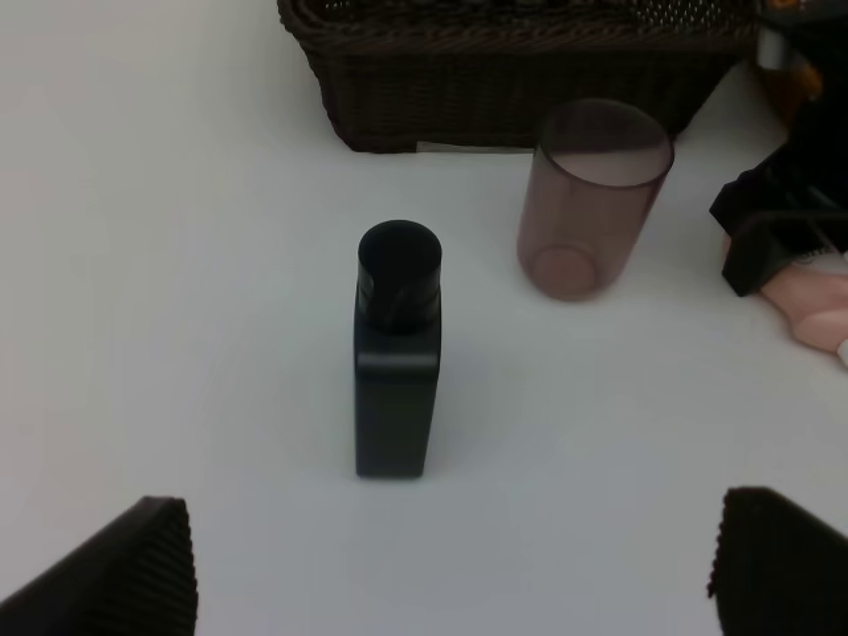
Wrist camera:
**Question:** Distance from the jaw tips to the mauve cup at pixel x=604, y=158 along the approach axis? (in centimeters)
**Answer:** 31.3 centimeters

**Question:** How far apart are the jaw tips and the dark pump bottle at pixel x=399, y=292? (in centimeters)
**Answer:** 15.9 centimeters

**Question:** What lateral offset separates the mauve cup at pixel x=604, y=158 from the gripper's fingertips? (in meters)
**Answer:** 0.088 meters to the right

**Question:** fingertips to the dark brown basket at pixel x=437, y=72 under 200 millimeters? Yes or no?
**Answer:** No

